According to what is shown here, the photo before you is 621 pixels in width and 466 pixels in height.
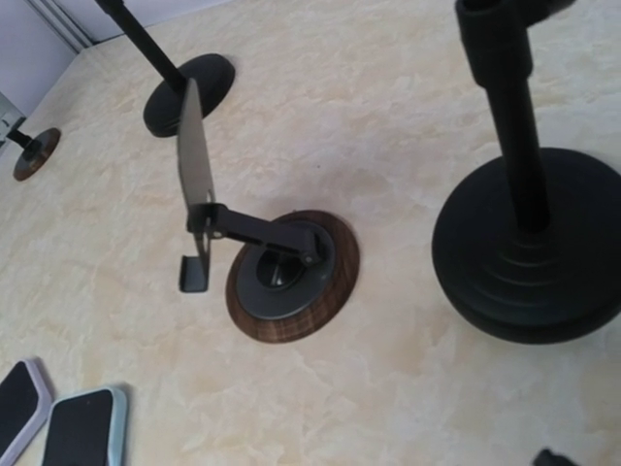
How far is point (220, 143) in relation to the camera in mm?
439

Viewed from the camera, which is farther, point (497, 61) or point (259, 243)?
point (259, 243)

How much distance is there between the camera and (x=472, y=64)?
0.525ft

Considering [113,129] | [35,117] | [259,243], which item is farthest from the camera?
[35,117]

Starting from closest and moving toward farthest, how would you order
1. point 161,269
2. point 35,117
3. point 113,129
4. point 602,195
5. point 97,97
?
point 602,195
point 161,269
point 113,129
point 97,97
point 35,117

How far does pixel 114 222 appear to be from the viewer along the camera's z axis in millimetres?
453

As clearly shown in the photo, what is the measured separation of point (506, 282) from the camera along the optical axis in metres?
0.225

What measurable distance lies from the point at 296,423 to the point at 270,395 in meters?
0.025

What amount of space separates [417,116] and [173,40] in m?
0.442

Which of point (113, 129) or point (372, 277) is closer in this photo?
point (372, 277)

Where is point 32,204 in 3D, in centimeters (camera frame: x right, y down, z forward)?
(-34.5, -3.7, 57.7)

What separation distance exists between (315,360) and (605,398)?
0.150m

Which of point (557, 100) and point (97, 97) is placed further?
point (97, 97)

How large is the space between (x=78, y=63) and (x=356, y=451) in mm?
843

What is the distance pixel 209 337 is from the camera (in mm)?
319

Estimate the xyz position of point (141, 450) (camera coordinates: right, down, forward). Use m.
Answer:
(-0.105, 0.139, 0.293)

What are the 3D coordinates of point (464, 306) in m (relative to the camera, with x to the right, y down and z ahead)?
(0.078, 0.036, 0.235)

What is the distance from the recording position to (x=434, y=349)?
0.245 meters

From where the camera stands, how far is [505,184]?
0.830 ft

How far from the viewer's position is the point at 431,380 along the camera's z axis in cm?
23.6

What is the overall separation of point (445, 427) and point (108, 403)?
221mm

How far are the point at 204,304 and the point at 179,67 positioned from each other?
0.324 meters

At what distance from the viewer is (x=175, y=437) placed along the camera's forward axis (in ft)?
0.942
